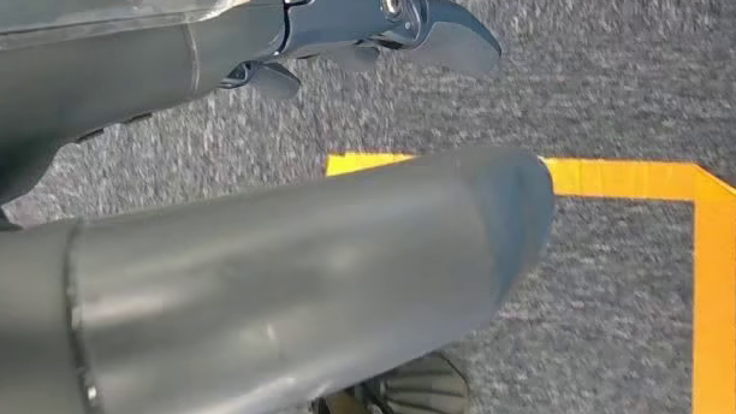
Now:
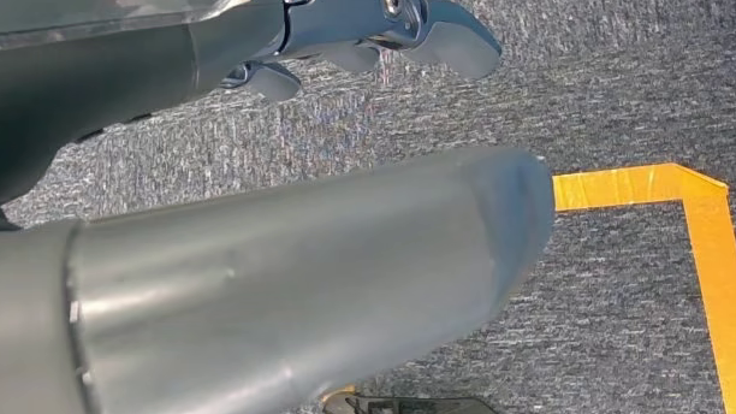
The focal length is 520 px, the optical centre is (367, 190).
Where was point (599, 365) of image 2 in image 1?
[585, 346]
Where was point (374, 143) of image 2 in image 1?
[397, 99]
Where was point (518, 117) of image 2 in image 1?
[548, 93]
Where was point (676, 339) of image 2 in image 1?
[662, 332]
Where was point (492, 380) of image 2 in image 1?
[482, 348]
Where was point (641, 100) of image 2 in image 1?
[675, 94]
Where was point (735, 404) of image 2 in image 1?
[702, 395]
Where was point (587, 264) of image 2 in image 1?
[591, 250]
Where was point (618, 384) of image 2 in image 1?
[600, 365]
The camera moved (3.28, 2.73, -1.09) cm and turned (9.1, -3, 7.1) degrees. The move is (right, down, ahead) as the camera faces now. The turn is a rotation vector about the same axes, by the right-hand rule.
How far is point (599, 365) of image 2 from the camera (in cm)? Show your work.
Match in image 1: (585, 346)
Lens distortion: small
With the camera's turn undone = (585, 346) rotated by (-9.1, 3, -7.1) degrees = (657, 413)
Disparity in x = 657 - 599 = 58 px
Pixels from centre = 657 - 367 = 290 px
Depth = (focal length · move right - pixels from centre · move ahead) / disparity = (520 · 3.28 - 290 · (-1.09)) / 58 = (1705.6 - (-316.1)) / 58 = 2021.7 / 58 = 34.9 cm
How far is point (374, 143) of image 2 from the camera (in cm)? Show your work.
Match in image 1: (397, 99)
Lens distortion: small
With the camera's turn undone = (397, 99) rotated by (-9.1, 3, -7.1) degrees = (417, 177)
Disparity in x = 417 - 374 = 43 px
Pixels from centre = 417 - 367 = 50 px
Depth = (focal length · move right - pixels from centre · move ahead) / disparity = (520 · 3.28 - 50 · (-1.09)) / 43 = (1705.6 - (-54.5)) / 43 = 1760.1 / 43 = 40.9 cm
